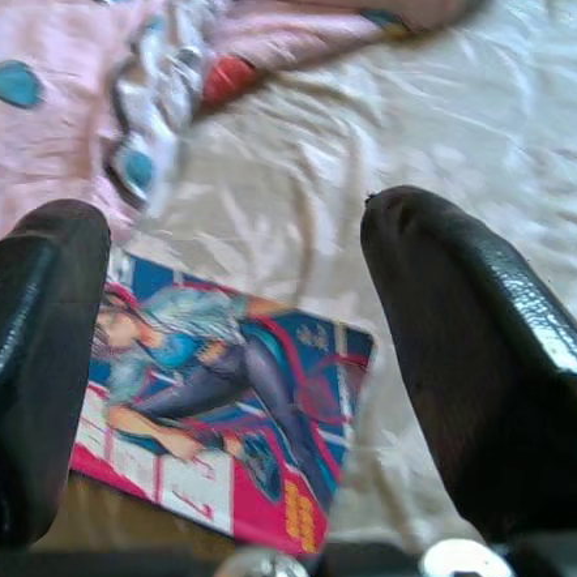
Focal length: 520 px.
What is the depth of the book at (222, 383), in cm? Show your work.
Physical span ~ 14.9 cm
Opposite edges: (181, 514), (250, 297)
Span in pixels = sqrt((250 - 181)**2 + (514 - 297)**2) = 228 px
Depth = focal length * physical span / span in pixels = 520 * 14.9 / 228 = 34.0 cm
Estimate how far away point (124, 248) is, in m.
0.396
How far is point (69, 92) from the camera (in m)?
0.413
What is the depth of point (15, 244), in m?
0.071
